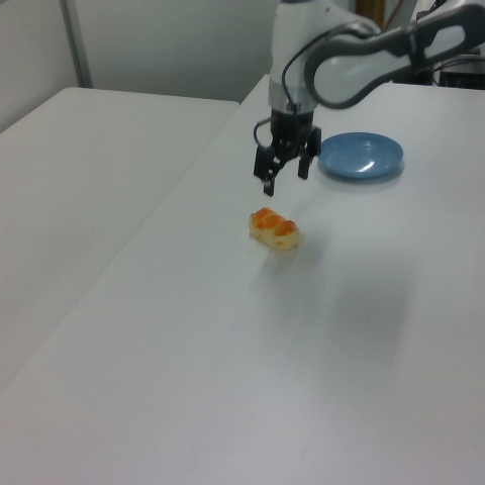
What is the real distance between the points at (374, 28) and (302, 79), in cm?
13.3
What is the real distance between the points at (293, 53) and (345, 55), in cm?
12.3
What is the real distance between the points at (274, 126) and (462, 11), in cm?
36.4
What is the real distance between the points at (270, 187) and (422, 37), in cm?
39.2
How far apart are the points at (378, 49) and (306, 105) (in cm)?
19.4
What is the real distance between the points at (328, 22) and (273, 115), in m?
0.18
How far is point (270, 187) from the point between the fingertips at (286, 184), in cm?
5.4
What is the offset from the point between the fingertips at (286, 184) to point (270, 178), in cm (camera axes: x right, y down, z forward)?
-3.5, -0.5, -6.0
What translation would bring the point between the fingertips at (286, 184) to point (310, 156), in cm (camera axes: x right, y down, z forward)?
4.4, -5.2, -1.4
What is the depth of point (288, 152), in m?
1.10
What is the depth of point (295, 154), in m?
1.13
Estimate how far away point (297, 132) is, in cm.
106.6
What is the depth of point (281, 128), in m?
1.07
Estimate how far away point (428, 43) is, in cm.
83.9
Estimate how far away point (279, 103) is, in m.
1.04
